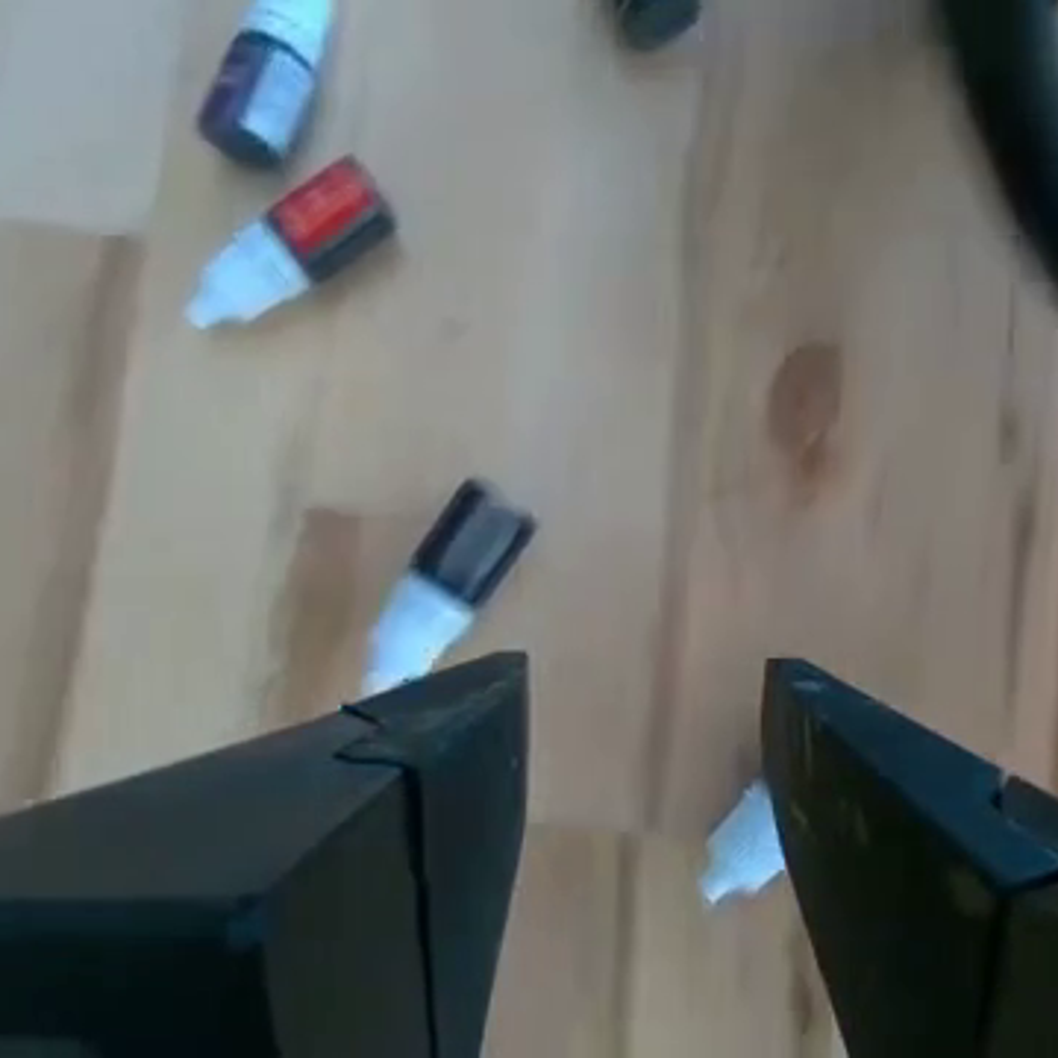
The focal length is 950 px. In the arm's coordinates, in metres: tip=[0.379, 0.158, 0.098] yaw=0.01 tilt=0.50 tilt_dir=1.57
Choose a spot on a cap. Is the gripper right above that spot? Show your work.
Cap: at (251, 280)
Where the gripper would land: (615, 679)
Error right in the image ~ -0.078 m
Error up in the image ~ 0.083 m
Image right, in the arm's axes = (cos(yaw), sin(yaw)) = (cos(0.01), sin(0.01)) = (1.000, 0.010)
Image up, in the arm's axes = (-sin(yaw), cos(yaw)) = (-0.010, 1.000)
Move = error right * image right + error up * image up = -0.078 * (1.000, 0.010) + 0.083 * (-0.010, 1.000) = (-0.079, 0.082) m
Goal = tip + move = (0.379, 0.158) + (-0.079, 0.082) = (0.300, 0.240) m
Distance to move = sqrt((-0.079)**2 + 0.082**2) = 0.114 m
Lined up (within 0.02 m)? 0.114 >= 0.02, so no
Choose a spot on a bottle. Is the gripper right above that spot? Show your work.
Bottle: at (260, 104)
Where the gripper would land: (615, 679)
Error right in the image ~ -0.077 m
Error up in the image ~ 0.120 m
Image right, in the arm's axes = (cos(yaw), sin(yaw)) = (cos(0.01), sin(0.01)) = (1.000, 0.010)
Image up, in the arm's axes = (-sin(yaw), cos(yaw)) = (-0.010, 1.000)
Move = error right * image right + error up * image up = -0.077 * (1.000, 0.010) + 0.120 * (-0.010, 1.000) = (-0.078, 0.119) m
Goal = tip + move = (0.379, 0.158) + (-0.078, 0.119) = (0.301, 0.277) m
Distance to move = sqrt((-0.078)**2 + 0.119**2) = 0.142 m
Lined up (within 0.02 m)? 0.142 >= 0.02, so no
